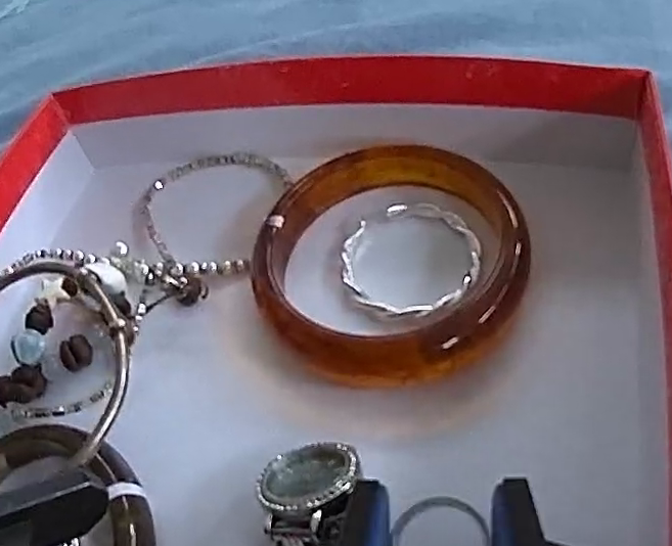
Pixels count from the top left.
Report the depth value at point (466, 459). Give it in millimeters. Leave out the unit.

133

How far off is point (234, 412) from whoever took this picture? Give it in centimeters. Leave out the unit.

15.4

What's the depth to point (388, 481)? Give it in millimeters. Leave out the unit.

134

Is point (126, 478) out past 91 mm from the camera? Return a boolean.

true

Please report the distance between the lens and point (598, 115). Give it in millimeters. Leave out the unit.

159

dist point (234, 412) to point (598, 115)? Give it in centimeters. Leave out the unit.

12.5

